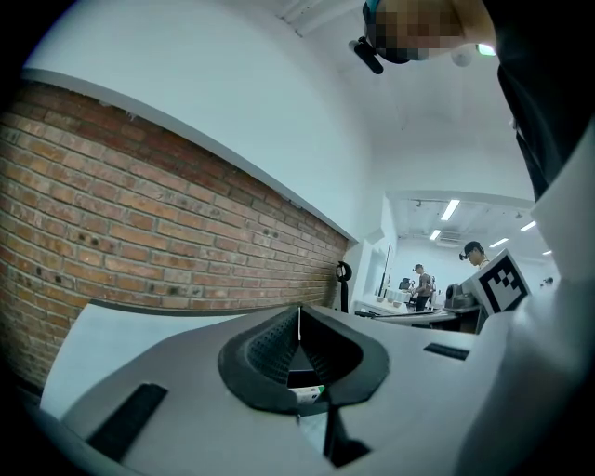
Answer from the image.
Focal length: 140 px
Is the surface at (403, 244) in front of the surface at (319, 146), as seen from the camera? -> No.
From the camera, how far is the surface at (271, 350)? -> 0.2 ft.
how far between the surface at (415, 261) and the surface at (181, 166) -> 20.6 ft.
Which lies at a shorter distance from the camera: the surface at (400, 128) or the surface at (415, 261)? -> The surface at (400, 128).
